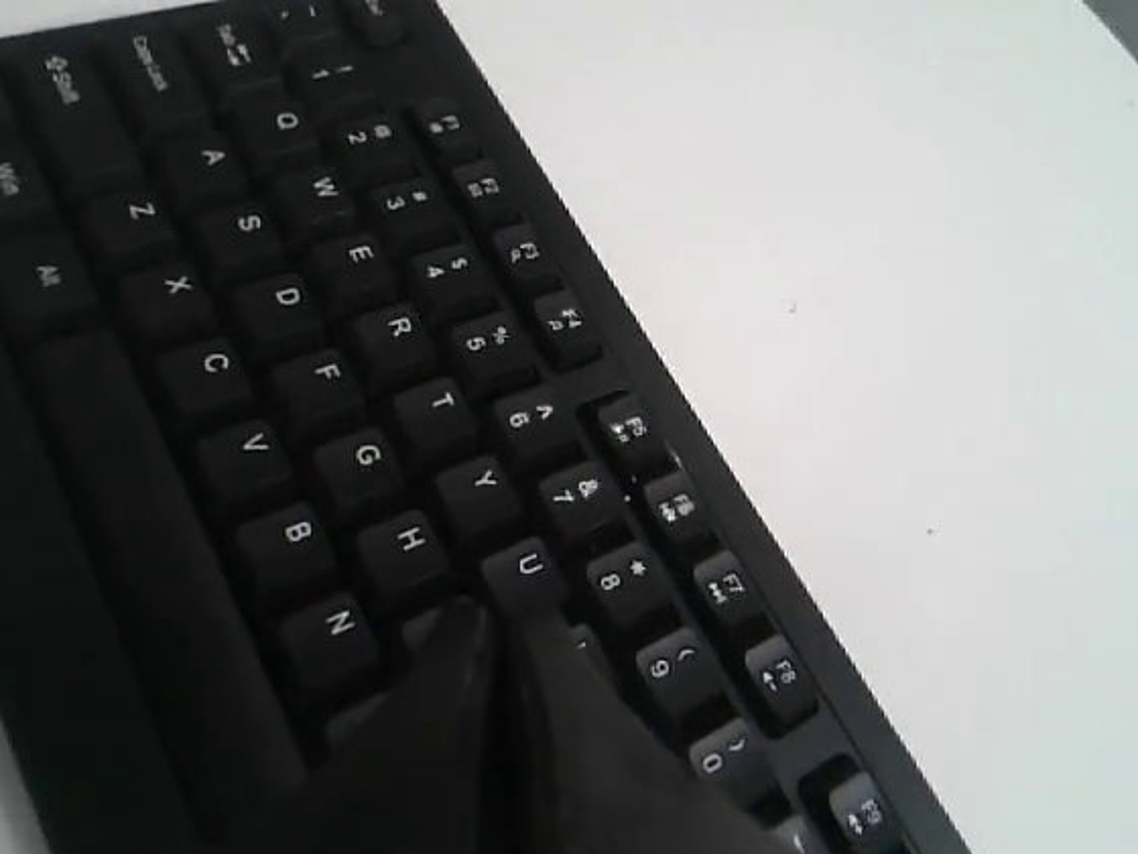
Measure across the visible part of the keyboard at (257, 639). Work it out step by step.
Actual size ≈ 14.8 cm
Edges: (27, 784), (671, 381)
Size in the image = √((671 − 27)² + (784 − 381)²) = 760 px
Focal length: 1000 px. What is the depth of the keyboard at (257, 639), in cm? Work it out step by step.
Distance from the camera = focal length × actual size ÷ size in the image = 1000 × 14.8 ÷ 760 = 19.5 cm
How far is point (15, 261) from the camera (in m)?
0.19
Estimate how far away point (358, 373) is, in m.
0.20
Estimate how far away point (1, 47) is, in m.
0.22
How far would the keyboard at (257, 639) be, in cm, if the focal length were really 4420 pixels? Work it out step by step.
Distance from the camera = focal length × actual size ÷ size in the image = 4420 × 14.8 ÷ 760 = 86.1 cm
